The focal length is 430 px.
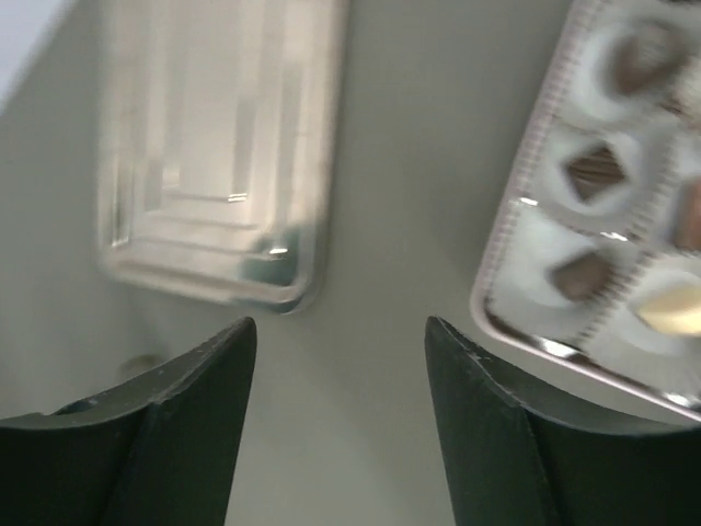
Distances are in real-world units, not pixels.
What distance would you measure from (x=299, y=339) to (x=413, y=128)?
0.604ft

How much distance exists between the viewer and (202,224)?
39.1cm

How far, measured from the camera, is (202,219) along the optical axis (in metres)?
0.391

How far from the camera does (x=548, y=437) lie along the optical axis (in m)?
0.060

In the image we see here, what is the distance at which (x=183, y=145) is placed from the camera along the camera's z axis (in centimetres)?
39.8

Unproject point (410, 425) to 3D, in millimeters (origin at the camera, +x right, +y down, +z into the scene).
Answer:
(43, 115, 310)

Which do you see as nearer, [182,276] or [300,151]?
[300,151]

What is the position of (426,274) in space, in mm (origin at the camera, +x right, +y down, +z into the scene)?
(53, 5, 300)

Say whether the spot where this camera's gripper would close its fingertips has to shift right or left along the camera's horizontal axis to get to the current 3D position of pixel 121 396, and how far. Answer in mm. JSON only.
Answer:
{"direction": "left", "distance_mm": 39}

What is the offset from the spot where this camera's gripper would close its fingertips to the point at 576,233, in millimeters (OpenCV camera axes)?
(128, -38, 85)

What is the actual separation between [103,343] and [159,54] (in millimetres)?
305

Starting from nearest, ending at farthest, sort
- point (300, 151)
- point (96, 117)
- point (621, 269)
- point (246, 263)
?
1. point (621, 269)
2. point (300, 151)
3. point (246, 263)
4. point (96, 117)

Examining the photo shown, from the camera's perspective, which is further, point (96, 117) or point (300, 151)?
point (96, 117)

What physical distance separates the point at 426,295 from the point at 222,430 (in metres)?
0.213

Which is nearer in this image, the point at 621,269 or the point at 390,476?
the point at 621,269

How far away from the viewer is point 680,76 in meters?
0.208

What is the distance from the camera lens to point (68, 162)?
47.9 centimetres

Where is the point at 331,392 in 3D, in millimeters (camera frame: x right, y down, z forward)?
(-15, 99, 338)

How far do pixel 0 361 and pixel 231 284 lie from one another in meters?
0.422

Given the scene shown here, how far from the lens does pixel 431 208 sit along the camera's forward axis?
0.973 ft

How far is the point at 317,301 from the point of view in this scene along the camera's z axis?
1.116ft

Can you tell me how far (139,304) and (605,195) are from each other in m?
0.414

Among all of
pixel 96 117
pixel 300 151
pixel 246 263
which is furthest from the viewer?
pixel 96 117

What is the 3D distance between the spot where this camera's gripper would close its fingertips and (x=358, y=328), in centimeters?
17.8

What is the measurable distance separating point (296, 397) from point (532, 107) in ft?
0.901

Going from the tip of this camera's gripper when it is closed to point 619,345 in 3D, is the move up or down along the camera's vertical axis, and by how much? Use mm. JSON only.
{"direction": "down", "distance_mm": 22}

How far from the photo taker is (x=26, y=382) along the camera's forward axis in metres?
0.536
